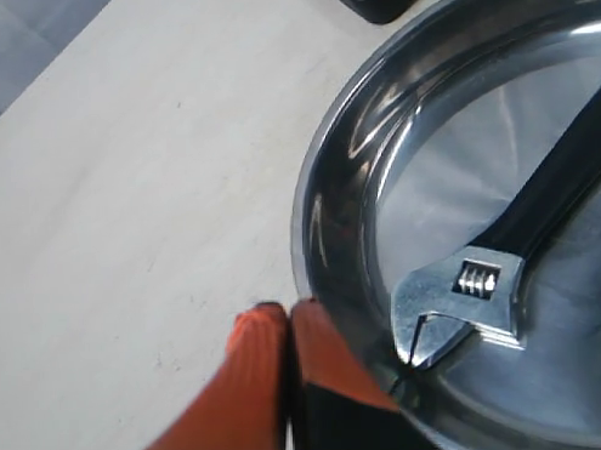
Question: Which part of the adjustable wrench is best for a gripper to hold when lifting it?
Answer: Its dark handle

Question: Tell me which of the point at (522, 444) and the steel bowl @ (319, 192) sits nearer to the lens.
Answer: The point at (522, 444).

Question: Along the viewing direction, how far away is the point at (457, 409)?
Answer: About 0.235 m.

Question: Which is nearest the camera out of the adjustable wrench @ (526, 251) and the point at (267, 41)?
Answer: The adjustable wrench @ (526, 251).

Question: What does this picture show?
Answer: An adjustable wrench with a dark handle lies in a shiny round metal bowl on a pale surface, with orange and black gripper fingers in the foreground.

